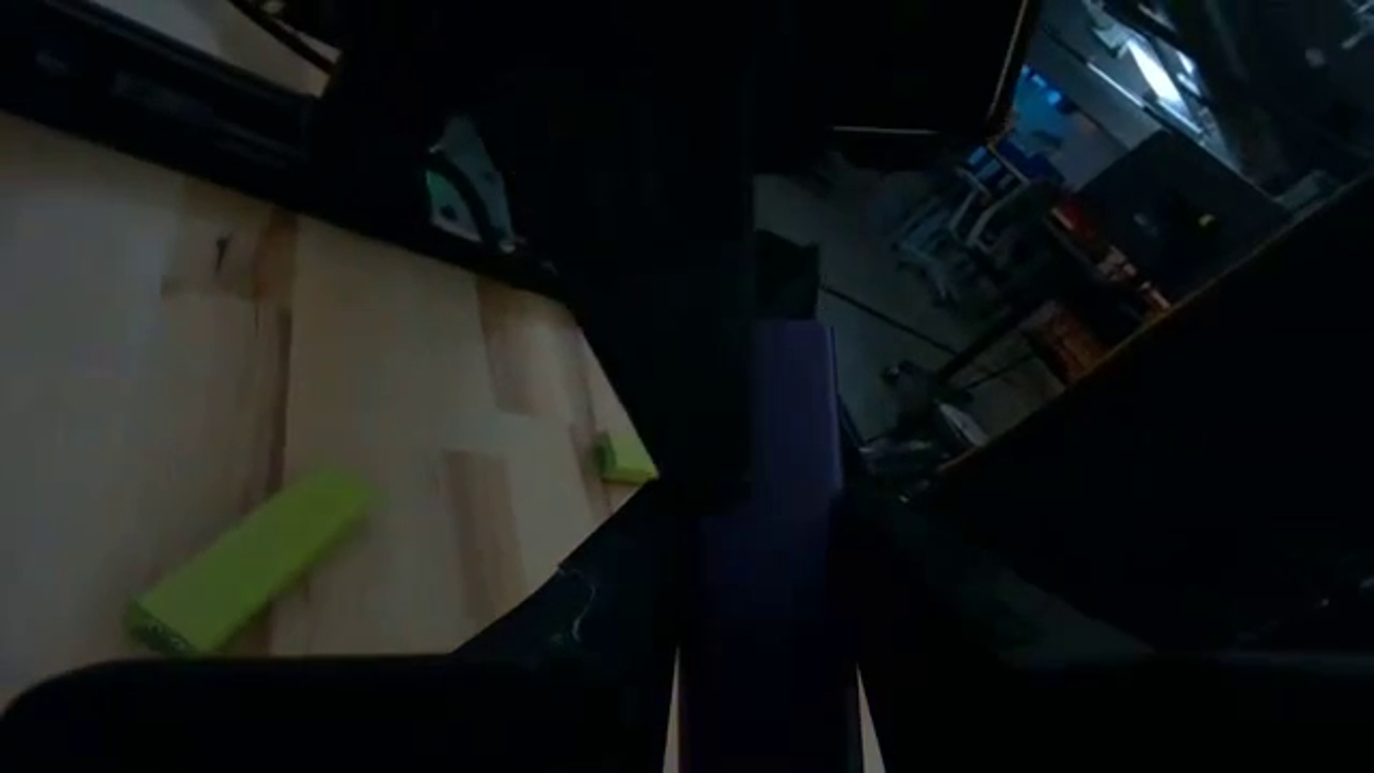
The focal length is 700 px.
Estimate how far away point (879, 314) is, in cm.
381.8
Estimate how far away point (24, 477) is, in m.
0.202
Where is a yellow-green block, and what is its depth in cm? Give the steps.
Position in the image: (217, 591)
Endpoints: (228, 532), (276, 595)
Span in pixels = √((276 - 228)² + (595 - 532)²) = 79 px
Real span ≈ 2.5 cm
Depth = focal length × real span / span in pixels = 700 × 2.5 / 79 = 22.2 cm
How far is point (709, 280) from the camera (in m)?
0.098
